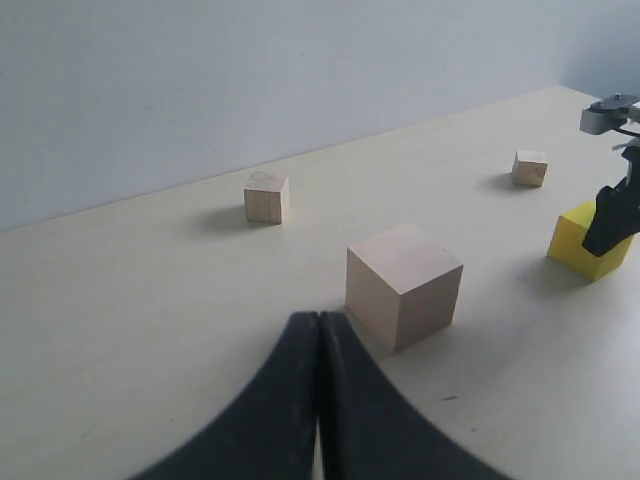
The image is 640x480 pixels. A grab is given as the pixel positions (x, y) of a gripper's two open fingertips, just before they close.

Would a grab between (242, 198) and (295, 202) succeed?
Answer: Yes

